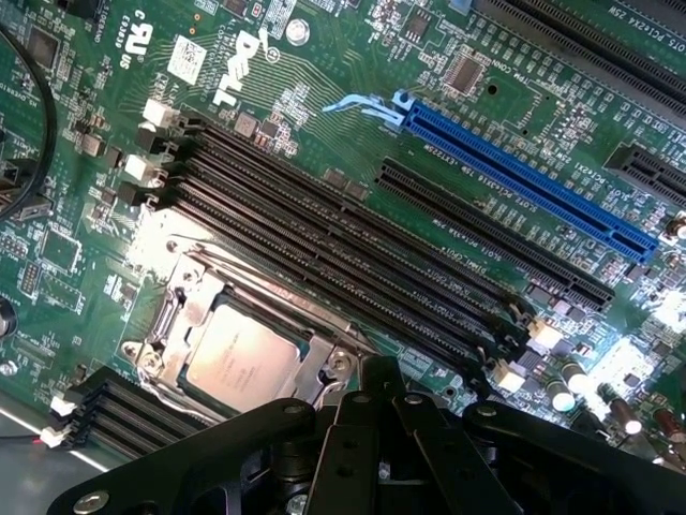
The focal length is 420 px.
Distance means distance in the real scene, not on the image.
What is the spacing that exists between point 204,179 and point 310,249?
4.8cm

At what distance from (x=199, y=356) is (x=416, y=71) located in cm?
13.8

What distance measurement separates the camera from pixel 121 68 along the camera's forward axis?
15.4 cm

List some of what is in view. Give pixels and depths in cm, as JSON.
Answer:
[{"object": "metal-framed socket", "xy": [177, 311], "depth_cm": 17.4}, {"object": "cpu", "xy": [238, 359], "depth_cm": 17.3}]

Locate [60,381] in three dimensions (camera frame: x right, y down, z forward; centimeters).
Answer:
(-13.7, 5.8, 20.3)

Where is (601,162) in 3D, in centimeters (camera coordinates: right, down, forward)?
(8.6, -3.3, 13.8)

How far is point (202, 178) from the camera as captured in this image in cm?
15.9

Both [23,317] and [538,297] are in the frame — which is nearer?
[538,297]

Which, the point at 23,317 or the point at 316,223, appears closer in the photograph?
the point at 316,223

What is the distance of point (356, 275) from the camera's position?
158 millimetres

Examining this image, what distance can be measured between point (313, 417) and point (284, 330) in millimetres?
66

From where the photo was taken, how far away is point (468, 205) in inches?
5.75

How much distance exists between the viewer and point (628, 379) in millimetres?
157

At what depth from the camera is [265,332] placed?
6.63 inches

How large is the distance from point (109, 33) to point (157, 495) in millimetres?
155

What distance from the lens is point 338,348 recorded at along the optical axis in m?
0.168

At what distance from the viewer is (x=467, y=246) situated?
0.153 meters

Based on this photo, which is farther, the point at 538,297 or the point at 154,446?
the point at 154,446
